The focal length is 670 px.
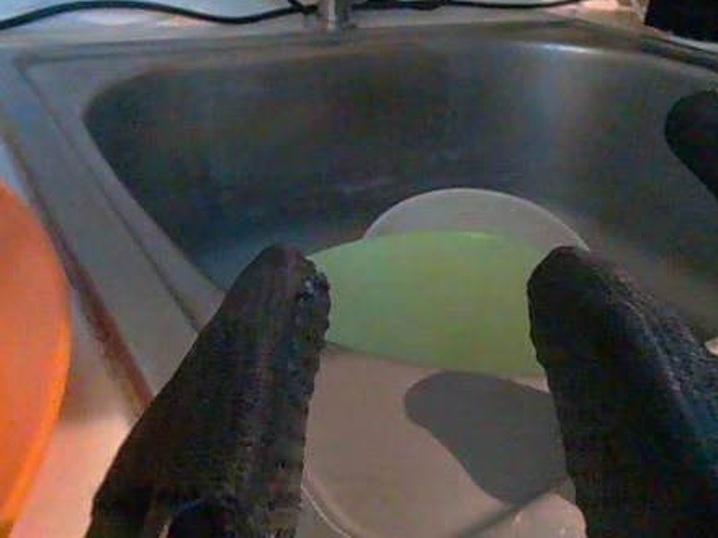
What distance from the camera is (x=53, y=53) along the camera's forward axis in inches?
15.87

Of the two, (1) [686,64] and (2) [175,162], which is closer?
(2) [175,162]

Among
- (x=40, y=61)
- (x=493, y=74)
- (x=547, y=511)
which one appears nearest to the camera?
(x=547, y=511)

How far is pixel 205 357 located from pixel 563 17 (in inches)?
26.73

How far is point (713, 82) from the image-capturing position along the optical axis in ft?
1.70

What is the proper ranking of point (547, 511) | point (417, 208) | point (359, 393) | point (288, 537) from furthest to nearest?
1. point (417, 208)
2. point (359, 393)
3. point (547, 511)
4. point (288, 537)

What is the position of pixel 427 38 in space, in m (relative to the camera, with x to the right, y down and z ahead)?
(0.057, -0.193, 0.543)

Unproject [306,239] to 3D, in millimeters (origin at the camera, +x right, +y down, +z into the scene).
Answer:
(-42, -22, 522)

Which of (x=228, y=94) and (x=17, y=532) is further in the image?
(x=228, y=94)

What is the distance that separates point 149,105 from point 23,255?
0.24 meters

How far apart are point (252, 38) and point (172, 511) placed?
0.47m

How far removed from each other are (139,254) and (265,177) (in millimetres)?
294

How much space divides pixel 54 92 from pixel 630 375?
14.08 inches

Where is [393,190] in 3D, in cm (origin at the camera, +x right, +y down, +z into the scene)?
(3.0, -6.7, 57.5)

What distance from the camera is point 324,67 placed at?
0.49 metres

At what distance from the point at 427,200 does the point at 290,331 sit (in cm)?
41.0

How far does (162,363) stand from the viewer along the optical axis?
16.7 cm

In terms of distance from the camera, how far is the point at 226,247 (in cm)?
48.3

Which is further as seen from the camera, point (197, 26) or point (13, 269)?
point (197, 26)

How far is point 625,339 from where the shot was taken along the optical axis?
7.5 cm

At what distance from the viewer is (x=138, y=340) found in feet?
0.57

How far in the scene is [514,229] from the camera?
1.581 ft

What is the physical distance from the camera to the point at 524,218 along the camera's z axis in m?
0.48
